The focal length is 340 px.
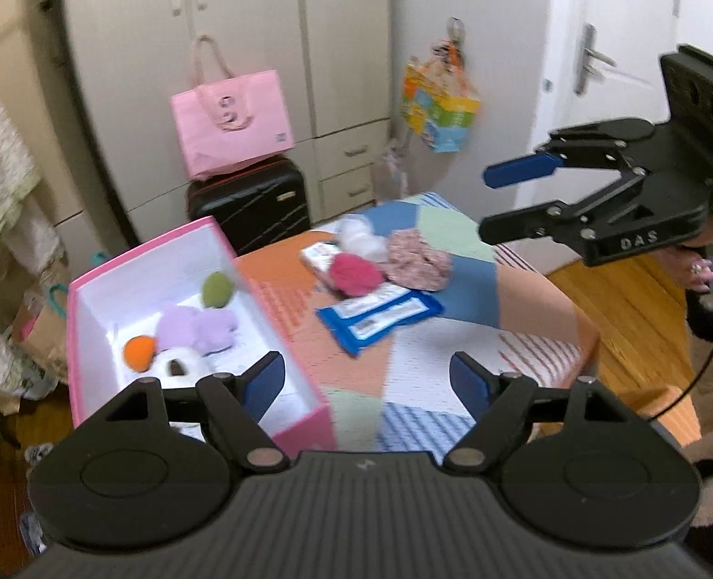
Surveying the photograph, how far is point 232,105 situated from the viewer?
822 millimetres

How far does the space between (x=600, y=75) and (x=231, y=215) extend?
119.2 cm

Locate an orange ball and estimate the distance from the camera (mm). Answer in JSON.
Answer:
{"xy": [139, 353], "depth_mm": 335}

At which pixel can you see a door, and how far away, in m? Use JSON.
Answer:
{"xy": [604, 85], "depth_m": 0.716}

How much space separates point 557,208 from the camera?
146 mm

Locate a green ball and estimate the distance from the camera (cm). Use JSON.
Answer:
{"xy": [217, 289], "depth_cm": 40.9}

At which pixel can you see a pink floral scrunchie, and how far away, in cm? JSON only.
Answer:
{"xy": [418, 264], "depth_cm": 42.3}

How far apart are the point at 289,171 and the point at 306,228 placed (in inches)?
7.85

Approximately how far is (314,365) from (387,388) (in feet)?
0.28

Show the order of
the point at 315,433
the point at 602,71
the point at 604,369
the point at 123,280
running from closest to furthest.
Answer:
the point at 315,433
the point at 123,280
the point at 602,71
the point at 604,369

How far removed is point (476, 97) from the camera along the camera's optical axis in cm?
84.6

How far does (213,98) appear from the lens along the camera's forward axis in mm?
794

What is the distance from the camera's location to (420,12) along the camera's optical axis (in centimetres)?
86.5

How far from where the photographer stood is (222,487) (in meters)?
0.05

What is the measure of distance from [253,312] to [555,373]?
35.3 centimetres

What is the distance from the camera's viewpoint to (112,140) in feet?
2.43

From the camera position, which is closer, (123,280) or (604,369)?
(123,280)

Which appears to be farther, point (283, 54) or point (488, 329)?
point (283, 54)

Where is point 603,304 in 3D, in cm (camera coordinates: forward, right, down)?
(121.7, 107.1, 7.8)

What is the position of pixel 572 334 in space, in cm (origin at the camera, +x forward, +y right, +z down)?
(38.0, 27.9, 6.1)

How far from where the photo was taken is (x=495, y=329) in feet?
1.30

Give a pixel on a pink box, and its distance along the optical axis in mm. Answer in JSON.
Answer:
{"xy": [106, 269], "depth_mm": 334}

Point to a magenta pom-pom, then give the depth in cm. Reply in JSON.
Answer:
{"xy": [355, 274], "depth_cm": 40.1}
